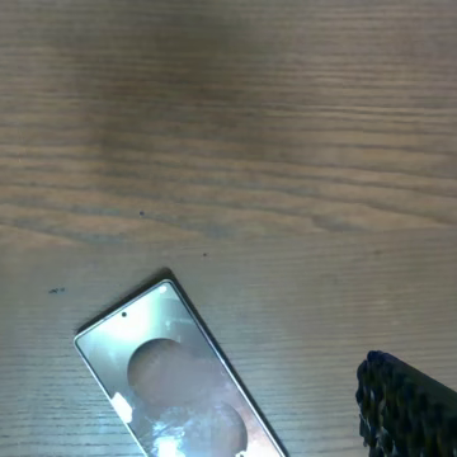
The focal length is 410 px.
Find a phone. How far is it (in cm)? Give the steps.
Pixel: (184, 406)
Endpoints: (127, 426), (227, 363)
Size in pixels = sqrt((227 - 127)**2 + (426 - 363)**2) = 118 px
Real size ~ 7.9 cm
Depth = focal length * real size / size in pixels = 410 * 7.9 / 118 = 27.4 cm
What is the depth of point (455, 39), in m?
0.314
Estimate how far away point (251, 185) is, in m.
0.295
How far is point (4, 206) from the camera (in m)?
0.280
